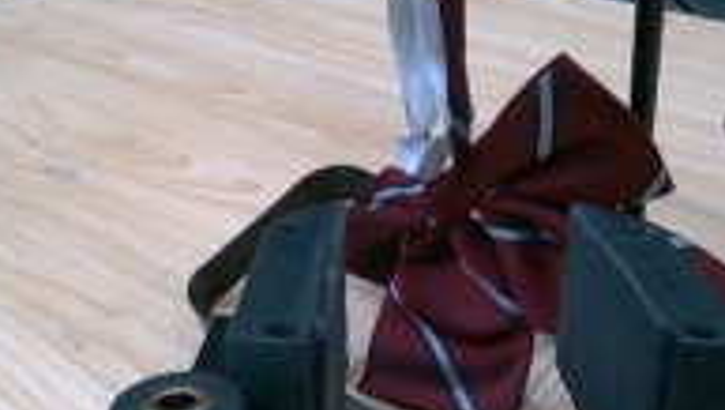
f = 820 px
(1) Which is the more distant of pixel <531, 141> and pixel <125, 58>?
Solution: pixel <125, 58>
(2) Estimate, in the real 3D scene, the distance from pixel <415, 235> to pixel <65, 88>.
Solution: 0.321 m
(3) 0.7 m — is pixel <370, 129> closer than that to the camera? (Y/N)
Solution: Y
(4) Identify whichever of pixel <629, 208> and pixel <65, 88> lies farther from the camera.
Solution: pixel <65, 88>
